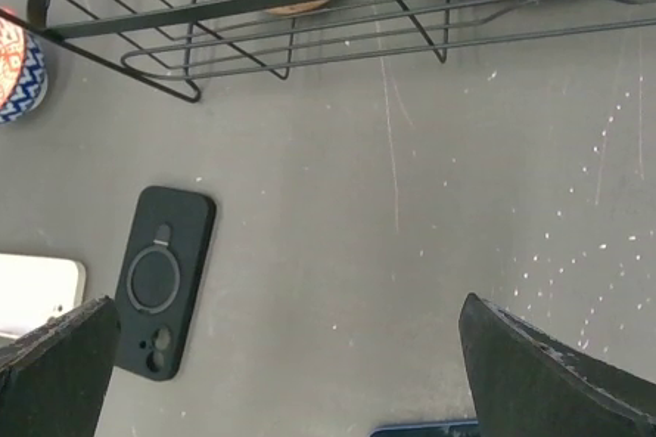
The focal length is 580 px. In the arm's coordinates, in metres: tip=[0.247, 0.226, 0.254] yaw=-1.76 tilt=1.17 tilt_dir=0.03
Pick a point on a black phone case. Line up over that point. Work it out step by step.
Black phone case: at (171, 234)
Spot straight below the gripper: (472, 349)
Gap right in the picture ≈ -0.226 m
Gap up in the picture ≈ 0.094 m
Picture right, in the arm's axes = (cos(yaw), sin(yaw)) = (cos(-1.76), sin(-1.76)) = (-0.188, -0.982)
Picture up, in the arm's axes = (-sin(yaw), cos(yaw)) = (0.982, -0.188)
Move = gap right × picture right + gap up × picture up = -0.226 × (-0.188, -0.982) + 0.094 × (0.982, -0.188) = (0.135, 0.204) m
Target = tip + move = (0.247, 0.226) + (0.135, 0.204) = (0.382, 0.430) m
Distance to move = √(0.135² + 0.204²) = 0.245 m
Already lined up (within 0.02 m)? 0.245 ≥ 0.02, so no
